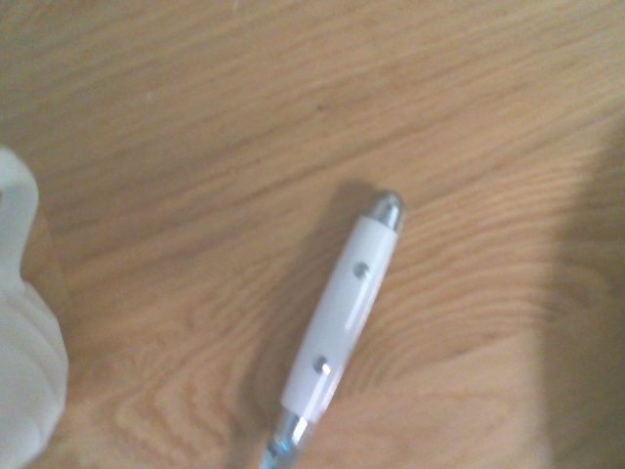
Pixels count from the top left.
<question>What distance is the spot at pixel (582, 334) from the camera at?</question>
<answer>About 20.5cm from the camera.</answer>
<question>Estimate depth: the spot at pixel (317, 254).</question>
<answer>Somewhere near 20.5cm.</answer>
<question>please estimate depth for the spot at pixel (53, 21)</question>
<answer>21.0cm from the camera.</answer>
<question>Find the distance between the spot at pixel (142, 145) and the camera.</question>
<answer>Looks like 20.7cm.</answer>
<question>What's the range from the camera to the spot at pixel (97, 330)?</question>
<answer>About 20.1cm.</answer>
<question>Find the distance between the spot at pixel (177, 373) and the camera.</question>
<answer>Estimated at 20.1cm.</answer>
